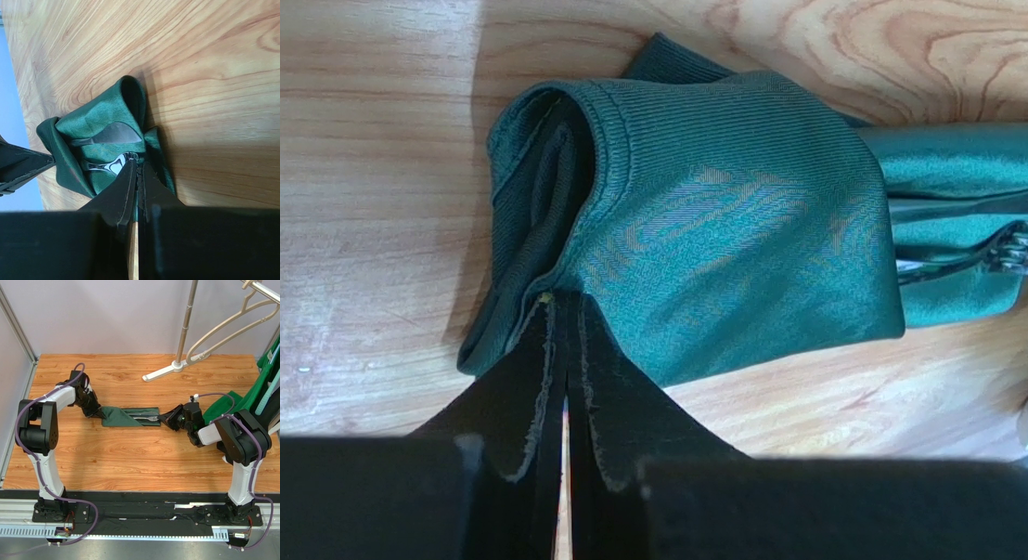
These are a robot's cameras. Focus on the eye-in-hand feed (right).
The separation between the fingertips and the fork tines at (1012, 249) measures 8 inches.
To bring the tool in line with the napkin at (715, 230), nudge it right.
